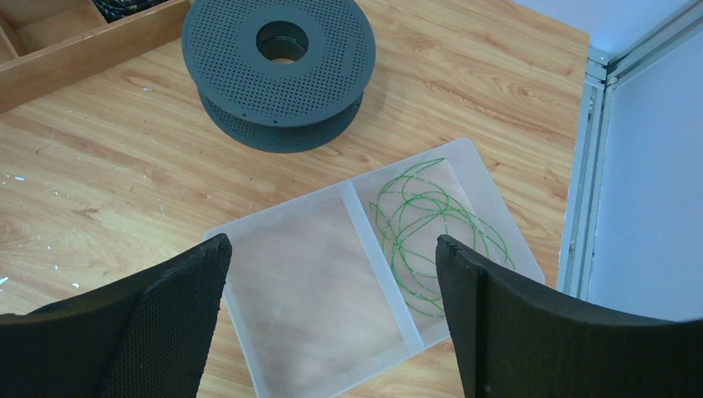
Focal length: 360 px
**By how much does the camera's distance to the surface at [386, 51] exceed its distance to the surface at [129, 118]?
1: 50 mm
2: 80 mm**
2

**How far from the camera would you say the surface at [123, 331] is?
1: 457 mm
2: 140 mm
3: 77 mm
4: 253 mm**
3

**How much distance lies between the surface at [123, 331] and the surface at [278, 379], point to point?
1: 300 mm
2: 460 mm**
1

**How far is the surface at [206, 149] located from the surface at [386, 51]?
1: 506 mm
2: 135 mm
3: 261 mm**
3

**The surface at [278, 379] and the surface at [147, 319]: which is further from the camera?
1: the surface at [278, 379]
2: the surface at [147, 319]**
1

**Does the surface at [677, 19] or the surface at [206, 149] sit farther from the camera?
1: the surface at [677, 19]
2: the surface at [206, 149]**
1

